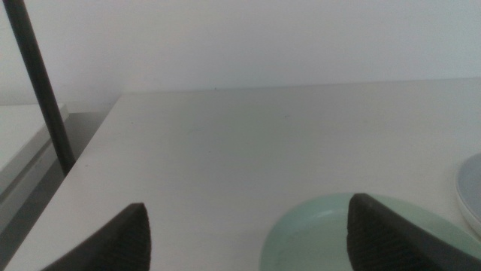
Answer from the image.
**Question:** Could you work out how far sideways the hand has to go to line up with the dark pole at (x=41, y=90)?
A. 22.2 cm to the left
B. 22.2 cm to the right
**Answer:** A. 22.2 cm to the left

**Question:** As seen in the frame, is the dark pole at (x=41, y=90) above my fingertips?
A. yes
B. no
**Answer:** A. yes

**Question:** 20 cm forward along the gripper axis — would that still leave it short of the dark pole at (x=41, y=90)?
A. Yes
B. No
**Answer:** A. Yes

